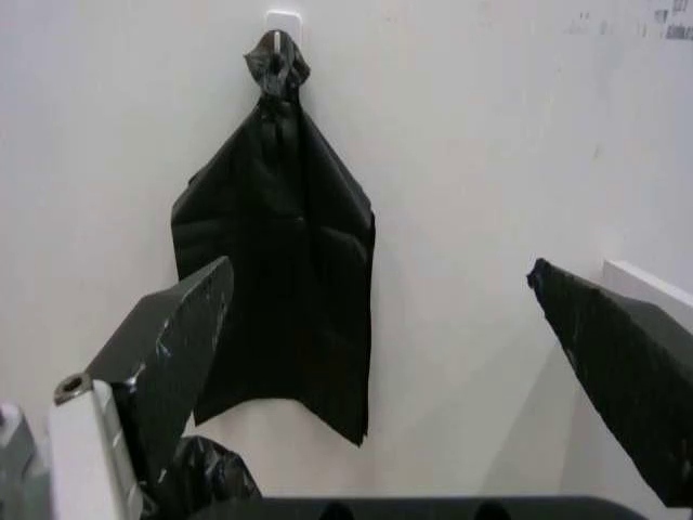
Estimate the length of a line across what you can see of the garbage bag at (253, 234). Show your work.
Actual size ≈ 27.3 cm
Edges: (172, 232), (374, 239)
Size in pixels = √((374 - 172)² + (239 - 232)²) = 202 px
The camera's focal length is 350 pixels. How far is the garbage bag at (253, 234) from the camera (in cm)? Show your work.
Depth = focal length × actual size / size in pixels = 350 × 27.3 / 202 = 47.3 cm
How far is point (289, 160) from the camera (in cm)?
49.6
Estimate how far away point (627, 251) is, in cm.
52.9
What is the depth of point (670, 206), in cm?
51.3
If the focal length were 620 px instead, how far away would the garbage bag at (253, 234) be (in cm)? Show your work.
Depth = focal length × actual size / size in pixels = 620 × 27.3 / 202 = 83.8 cm
